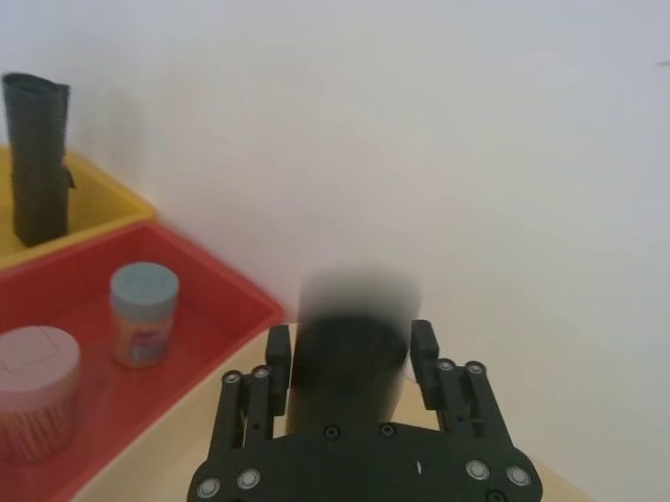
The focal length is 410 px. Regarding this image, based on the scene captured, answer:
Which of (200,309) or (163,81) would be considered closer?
(163,81)

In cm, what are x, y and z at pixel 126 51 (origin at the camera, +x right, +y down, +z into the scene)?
(-19.4, -18.3, 37.4)

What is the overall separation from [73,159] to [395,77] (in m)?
0.368

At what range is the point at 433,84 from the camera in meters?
0.259

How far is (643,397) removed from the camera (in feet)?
0.851

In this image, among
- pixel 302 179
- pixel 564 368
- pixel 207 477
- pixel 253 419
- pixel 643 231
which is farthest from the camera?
pixel 302 179

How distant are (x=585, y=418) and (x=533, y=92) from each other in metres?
0.225

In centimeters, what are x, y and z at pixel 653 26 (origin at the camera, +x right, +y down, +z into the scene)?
(15.0, -10.6, 19.3)

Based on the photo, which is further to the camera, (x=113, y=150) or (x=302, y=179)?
(x=113, y=150)

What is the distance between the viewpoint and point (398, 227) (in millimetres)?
309

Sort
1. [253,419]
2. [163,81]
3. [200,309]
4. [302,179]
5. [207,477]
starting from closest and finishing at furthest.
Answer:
[207,477]
[253,419]
[302,179]
[163,81]
[200,309]

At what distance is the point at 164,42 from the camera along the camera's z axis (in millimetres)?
350

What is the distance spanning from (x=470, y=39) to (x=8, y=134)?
37.3 cm

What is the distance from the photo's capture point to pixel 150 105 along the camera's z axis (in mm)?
382

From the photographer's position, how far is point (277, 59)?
307 millimetres

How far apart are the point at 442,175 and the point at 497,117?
0.050 meters

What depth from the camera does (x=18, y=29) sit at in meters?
0.436

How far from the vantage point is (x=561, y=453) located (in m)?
0.307

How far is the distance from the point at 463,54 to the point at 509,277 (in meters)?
0.146

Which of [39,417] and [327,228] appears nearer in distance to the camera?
[39,417]

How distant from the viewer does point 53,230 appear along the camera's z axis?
15.90 inches

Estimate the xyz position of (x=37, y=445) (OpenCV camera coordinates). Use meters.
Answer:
(-0.188, 0.122, 0.256)

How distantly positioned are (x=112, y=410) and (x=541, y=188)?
0.341 meters
